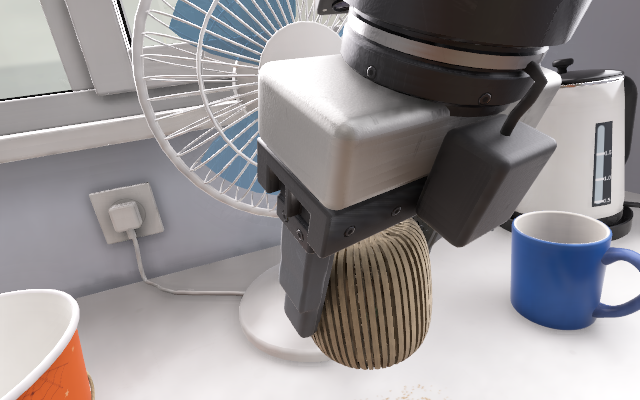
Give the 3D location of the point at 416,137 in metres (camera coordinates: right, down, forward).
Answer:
(0.027, -0.018, 0.095)

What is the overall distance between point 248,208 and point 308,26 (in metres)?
0.168

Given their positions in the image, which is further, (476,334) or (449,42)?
(476,334)

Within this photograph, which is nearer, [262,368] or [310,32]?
[310,32]

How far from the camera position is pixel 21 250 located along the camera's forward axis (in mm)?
503

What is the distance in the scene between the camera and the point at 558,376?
28.5cm

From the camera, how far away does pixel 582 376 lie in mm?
282

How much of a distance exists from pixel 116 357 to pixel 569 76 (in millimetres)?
652

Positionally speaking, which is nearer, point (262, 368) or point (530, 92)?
point (530, 92)

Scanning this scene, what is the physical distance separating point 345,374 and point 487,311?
172 mm

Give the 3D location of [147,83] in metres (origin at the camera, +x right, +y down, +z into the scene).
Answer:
(-0.278, -0.188, 0.546)

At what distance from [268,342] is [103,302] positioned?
305mm

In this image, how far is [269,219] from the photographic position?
0.604m

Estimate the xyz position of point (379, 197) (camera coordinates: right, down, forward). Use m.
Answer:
(0.018, -0.001, 0.105)

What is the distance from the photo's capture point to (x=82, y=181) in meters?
0.502

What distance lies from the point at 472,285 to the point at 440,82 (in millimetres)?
385

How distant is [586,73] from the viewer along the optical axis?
436mm

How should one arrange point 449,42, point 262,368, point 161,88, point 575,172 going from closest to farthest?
point 449,42
point 262,368
point 575,172
point 161,88

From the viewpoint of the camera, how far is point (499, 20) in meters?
0.077

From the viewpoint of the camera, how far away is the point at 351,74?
0.342 ft

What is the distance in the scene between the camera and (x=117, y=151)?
1.655ft

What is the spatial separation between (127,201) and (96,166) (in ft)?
0.215

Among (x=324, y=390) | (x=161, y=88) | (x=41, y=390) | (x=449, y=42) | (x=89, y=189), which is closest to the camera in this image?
(x=449, y=42)
